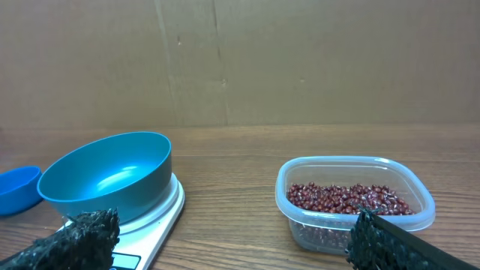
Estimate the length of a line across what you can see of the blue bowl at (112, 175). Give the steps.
True size: about 16.1 cm
Edge pixels: (41, 177), (170, 177)
Apparent size = 170 - 41 = 129 px
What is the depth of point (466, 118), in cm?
53.8
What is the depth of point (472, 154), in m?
0.429
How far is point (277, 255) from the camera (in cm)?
28.7
